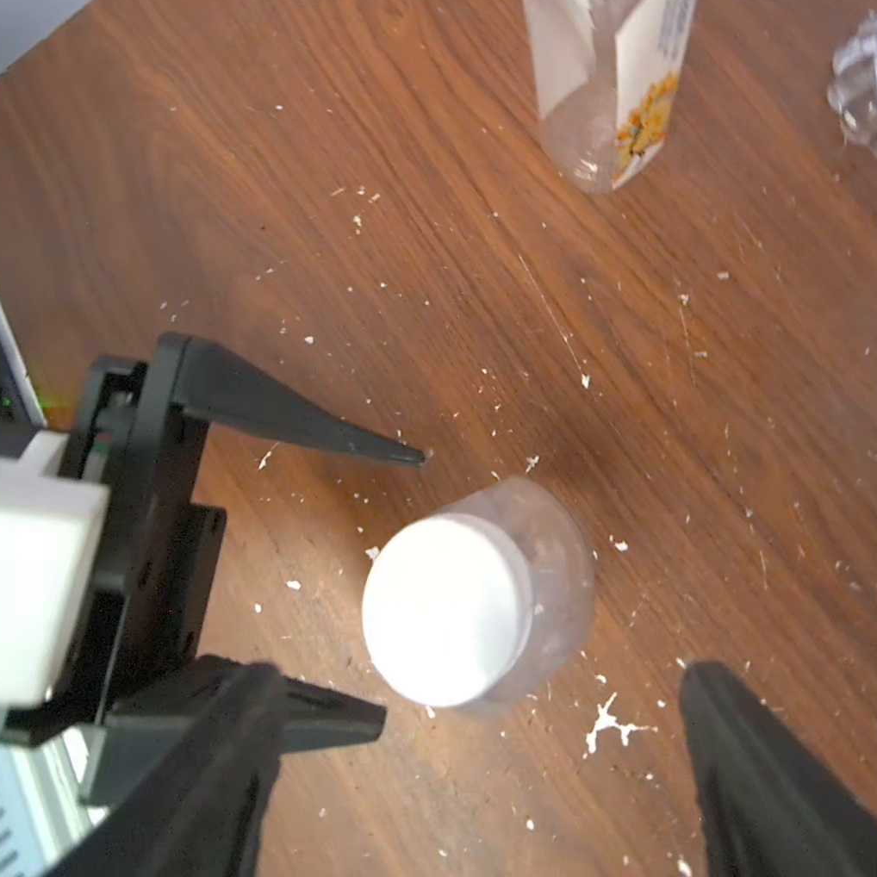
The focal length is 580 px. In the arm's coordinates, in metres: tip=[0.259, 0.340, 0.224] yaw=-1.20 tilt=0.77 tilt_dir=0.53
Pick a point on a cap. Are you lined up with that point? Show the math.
Cap: at (448, 607)
Going straight down, the gripper lands at: (487, 652)
Gap right in the picture: about -0.009 m
Gap up in the picture: about 0.009 m
Picture right, in the arm's axes = (cos(yaw), sin(yaw)) = (cos(-1.20), sin(-1.20)) = (0.362, -0.932)
Picture up, in the arm's axes = (-sin(yaw), cos(yaw)) = (0.932, 0.362)
Move = gap right * picture right + gap up * picture up = -0.009 * (0.362, -0.932) + 0.009 * (0.932, 0.362) = (0.005, 0.012) m
Target = tip + move = (0.259, 0.340) + (0.005, 0.012) = (0.264, 0.352) m
Distance to move = sqrt(0.005^2 + 0.012^2) = 0.013 m
Lined up (within 0.02 m)? 0.013 < 0.02, so yes
